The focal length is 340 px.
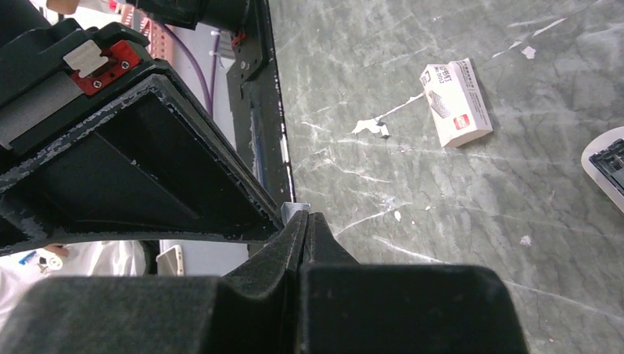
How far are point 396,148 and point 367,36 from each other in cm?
10.7

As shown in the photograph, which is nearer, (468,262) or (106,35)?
(106,35)

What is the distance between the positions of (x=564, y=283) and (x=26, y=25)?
0.859 ft

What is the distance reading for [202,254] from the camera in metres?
0.593

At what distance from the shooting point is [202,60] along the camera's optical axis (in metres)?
0.611

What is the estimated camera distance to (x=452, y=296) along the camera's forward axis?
3.1 cm

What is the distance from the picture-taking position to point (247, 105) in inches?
18.42

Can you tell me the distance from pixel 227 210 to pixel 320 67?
0.256 m

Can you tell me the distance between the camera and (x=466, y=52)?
22.8cm

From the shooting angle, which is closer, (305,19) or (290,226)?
(290,226)

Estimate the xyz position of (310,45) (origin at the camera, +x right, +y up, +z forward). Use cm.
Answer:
(-0.1, 14.2, 36.7)

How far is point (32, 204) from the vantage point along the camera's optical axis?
0.111 metres

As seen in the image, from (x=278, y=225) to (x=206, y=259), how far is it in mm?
477

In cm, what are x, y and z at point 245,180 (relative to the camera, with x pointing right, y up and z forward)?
(-2.6, -0.1, 13.3)

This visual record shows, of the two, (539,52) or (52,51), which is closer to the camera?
(52,51)

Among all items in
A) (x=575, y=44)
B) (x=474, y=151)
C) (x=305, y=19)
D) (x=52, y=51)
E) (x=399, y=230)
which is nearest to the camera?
(x=52, y=51)

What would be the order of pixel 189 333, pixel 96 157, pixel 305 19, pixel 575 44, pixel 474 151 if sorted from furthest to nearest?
pixel 305 19 > pixel 474 151 > pixel 575 44 > pixel 96 157 > pixel 189 333

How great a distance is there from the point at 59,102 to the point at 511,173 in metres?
0.223

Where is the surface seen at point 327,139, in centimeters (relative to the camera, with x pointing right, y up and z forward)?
(1.6, 3.7, 34.3)

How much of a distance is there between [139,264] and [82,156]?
1.062 metres

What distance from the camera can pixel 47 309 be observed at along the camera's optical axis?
0.105 feet

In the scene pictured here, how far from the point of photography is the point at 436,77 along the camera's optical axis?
221 millimetres

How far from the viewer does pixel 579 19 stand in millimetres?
178
